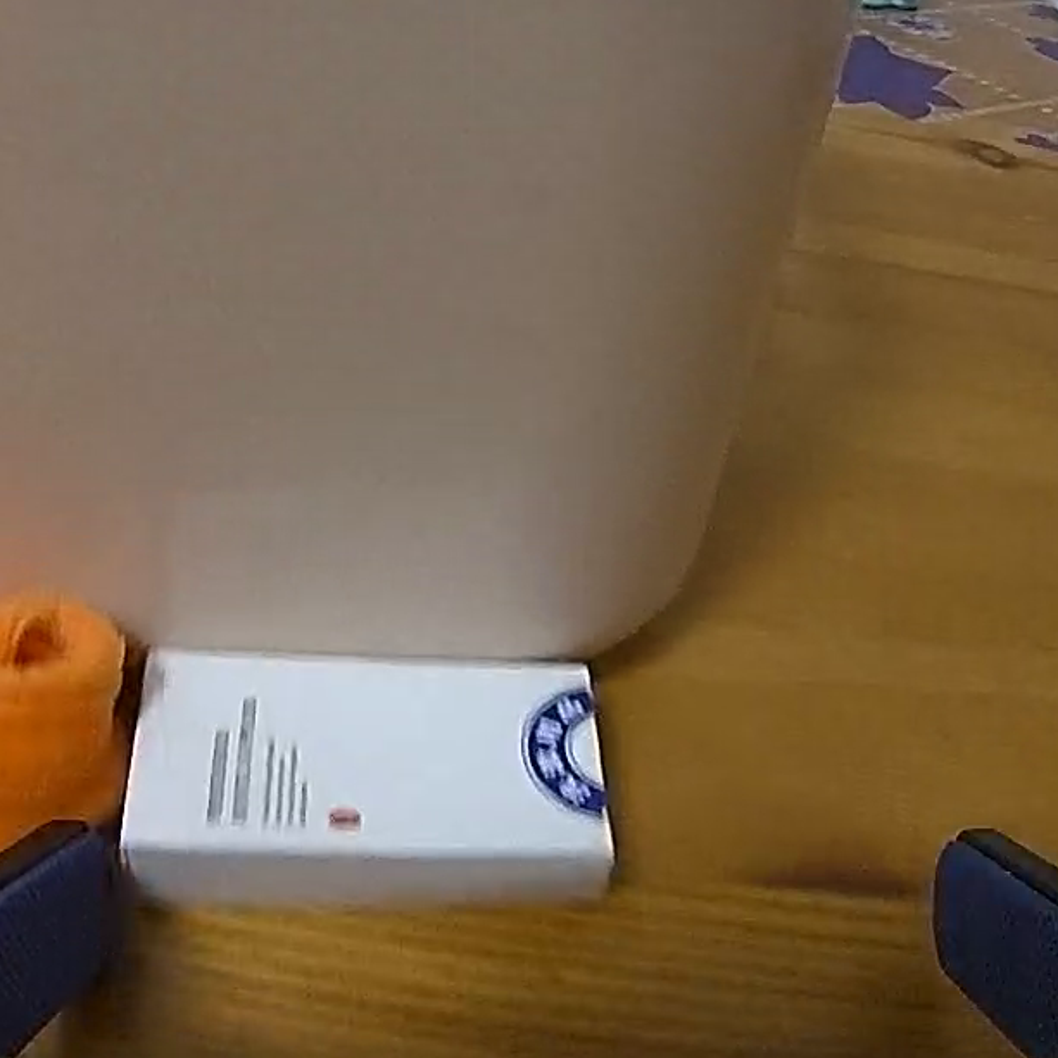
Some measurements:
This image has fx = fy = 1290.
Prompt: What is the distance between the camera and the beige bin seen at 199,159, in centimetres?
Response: 11.3 cm

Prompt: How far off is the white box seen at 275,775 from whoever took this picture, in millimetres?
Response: 150 mm

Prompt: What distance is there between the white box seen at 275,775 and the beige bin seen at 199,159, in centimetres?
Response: 7.4 cm

